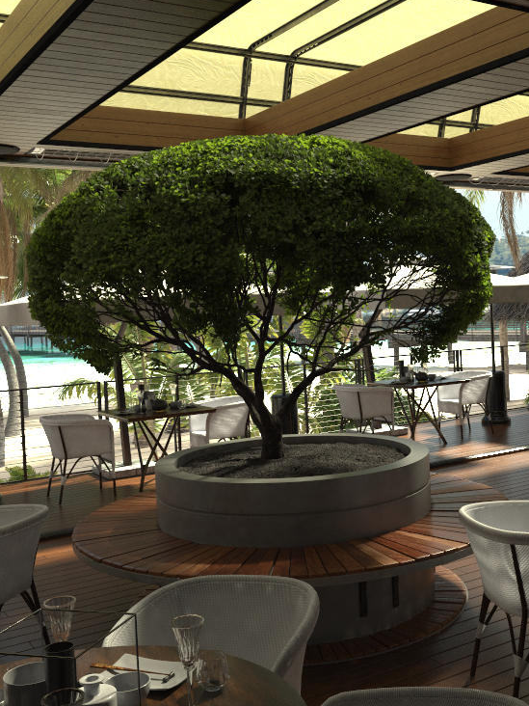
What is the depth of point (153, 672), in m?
2.286
